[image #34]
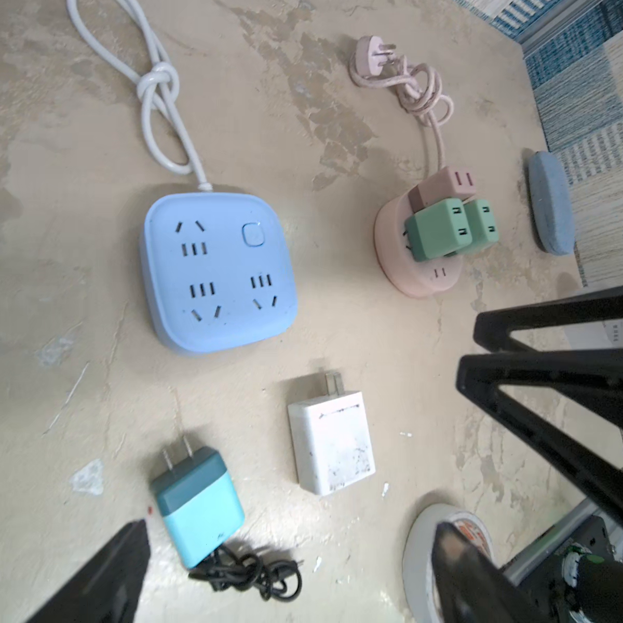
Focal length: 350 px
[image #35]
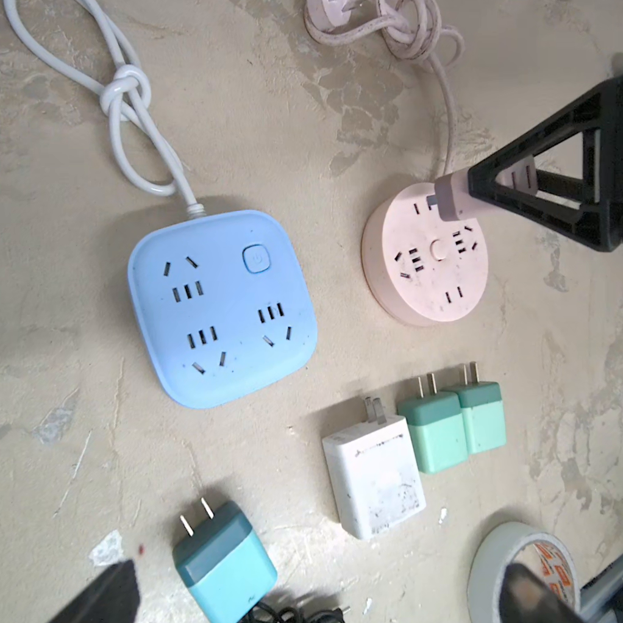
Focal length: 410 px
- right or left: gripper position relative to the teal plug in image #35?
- left
